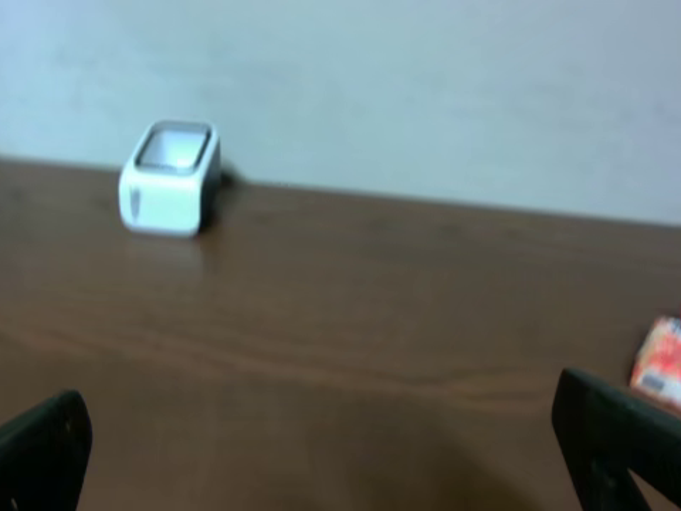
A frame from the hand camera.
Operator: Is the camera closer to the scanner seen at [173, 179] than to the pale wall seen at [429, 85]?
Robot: yes
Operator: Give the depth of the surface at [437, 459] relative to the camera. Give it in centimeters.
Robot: 28.7 cm
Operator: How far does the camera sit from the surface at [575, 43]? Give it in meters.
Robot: 0.525 m
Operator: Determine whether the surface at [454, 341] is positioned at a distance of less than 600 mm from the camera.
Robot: yes
